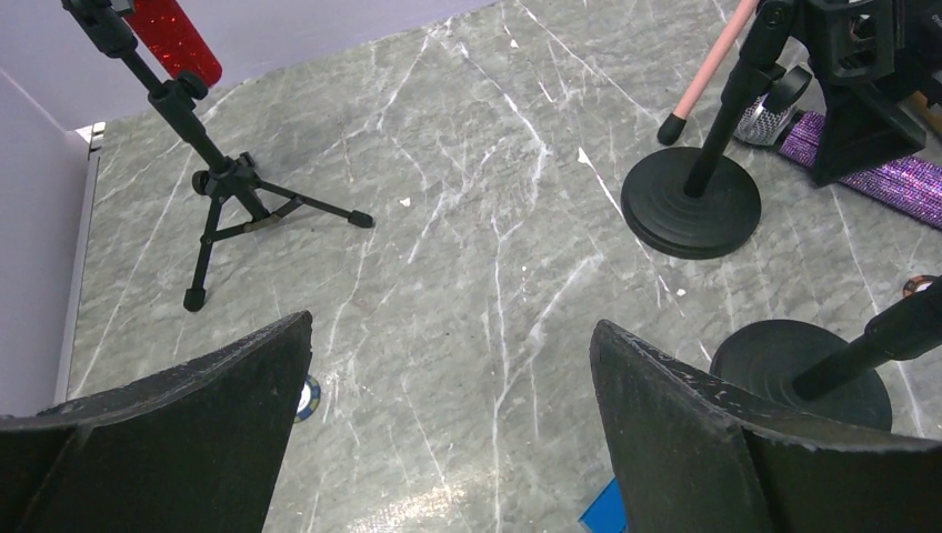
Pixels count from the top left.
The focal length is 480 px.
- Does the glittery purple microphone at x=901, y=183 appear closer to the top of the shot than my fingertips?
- Yes.
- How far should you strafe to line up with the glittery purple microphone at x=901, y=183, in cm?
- Right by 35.0 cm.
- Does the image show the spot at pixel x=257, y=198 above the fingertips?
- Yes.
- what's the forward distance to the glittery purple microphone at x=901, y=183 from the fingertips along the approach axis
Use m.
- Approx. 0.216 m.
